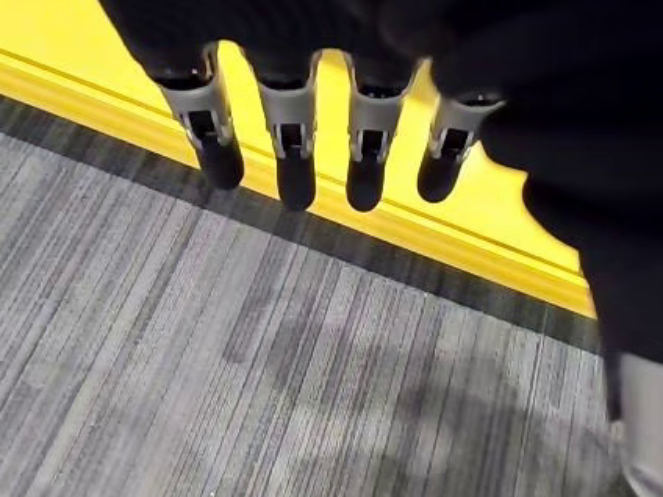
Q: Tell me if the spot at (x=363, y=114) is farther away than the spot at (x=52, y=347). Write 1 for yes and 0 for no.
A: 0
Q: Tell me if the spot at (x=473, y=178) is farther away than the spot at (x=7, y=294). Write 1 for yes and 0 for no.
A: 0
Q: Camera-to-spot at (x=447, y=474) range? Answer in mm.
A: 563 mm
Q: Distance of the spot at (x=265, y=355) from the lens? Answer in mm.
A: 592 mm
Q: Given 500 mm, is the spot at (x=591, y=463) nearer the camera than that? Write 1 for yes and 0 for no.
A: 0
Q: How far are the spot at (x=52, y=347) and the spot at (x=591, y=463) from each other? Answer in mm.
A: 678 mm
